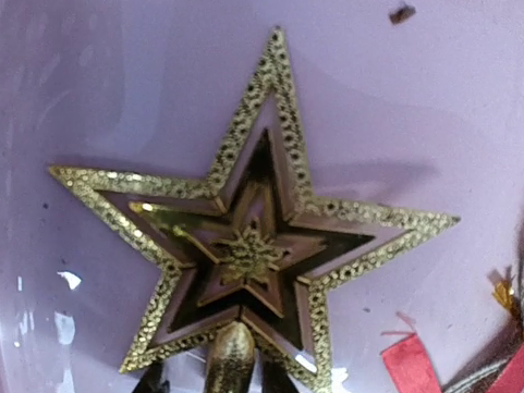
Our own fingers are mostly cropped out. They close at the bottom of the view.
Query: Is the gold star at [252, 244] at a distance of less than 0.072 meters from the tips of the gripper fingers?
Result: yes
